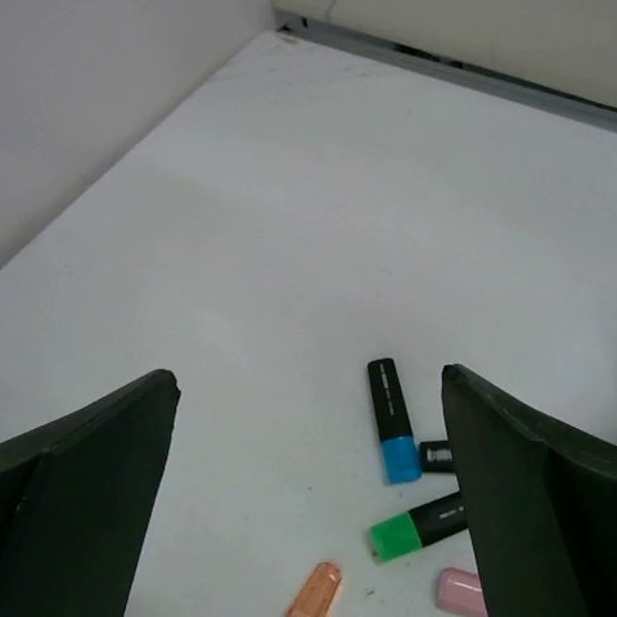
To bring the tool in line with the blue-capped marker, nudge it right.
Relative to the jaws, the side-to-side position of the pink-capped highlighter near (459, 585) is 10cm right.
Looking down the gripper's axis, the fingertips are behind the blue-capped marker by 9cm.
